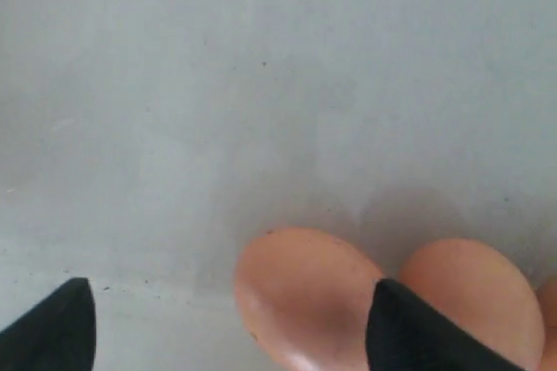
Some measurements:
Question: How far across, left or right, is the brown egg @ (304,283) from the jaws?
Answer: 19 mm right.

